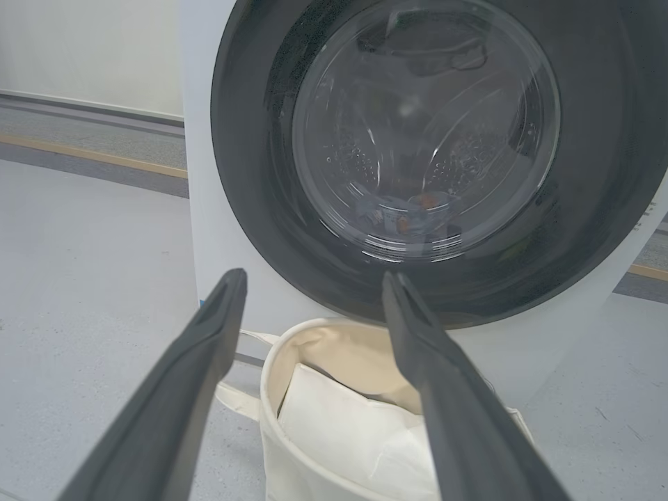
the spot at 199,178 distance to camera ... 49 centimeters
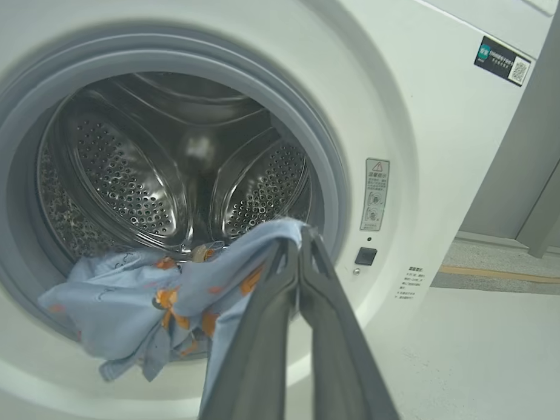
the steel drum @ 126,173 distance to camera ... 62 centimeters
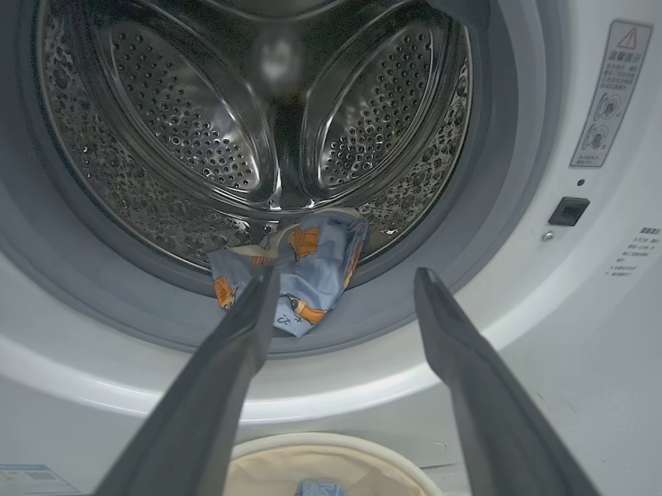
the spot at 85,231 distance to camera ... 25 centimeters
